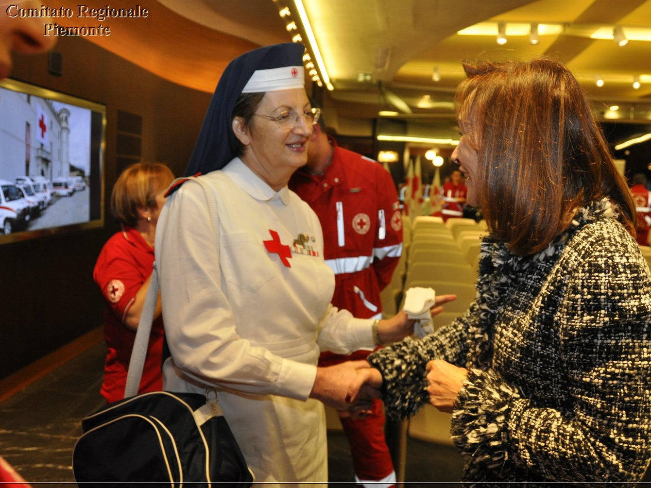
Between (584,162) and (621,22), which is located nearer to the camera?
(584,162)

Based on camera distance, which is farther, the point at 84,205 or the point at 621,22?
the point at 621,22

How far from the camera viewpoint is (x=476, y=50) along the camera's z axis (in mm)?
2362

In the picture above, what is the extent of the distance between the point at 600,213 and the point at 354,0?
40.9 inches

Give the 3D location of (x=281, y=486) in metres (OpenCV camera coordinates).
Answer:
(-0.12, 0.68, 1.45)

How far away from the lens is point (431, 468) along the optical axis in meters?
2.83

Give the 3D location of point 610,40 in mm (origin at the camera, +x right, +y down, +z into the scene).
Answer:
(1385, -989, 2503)

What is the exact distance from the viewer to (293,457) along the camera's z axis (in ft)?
4.81

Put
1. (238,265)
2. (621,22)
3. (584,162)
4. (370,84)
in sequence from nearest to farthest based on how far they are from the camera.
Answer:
(584,162) → (238,265) → (370,84) → (621,22)

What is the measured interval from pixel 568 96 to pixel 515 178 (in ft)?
0.63

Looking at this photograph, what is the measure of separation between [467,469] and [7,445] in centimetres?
121

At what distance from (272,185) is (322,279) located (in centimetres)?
29

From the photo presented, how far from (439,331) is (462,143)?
60 cm

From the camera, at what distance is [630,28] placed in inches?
96.4

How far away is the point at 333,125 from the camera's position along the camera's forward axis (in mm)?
1876

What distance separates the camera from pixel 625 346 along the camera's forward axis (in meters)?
0.89

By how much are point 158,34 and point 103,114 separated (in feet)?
0.87

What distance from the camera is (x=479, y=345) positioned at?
1260 millimetres

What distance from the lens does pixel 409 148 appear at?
2.57 m

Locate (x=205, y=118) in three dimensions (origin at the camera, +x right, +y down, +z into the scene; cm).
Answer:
(-31, -33, 135)

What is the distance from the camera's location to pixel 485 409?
1.04 meters

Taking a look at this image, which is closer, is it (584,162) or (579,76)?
(584,162)

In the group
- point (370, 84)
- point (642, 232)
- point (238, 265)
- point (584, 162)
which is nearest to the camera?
point (584, 162)
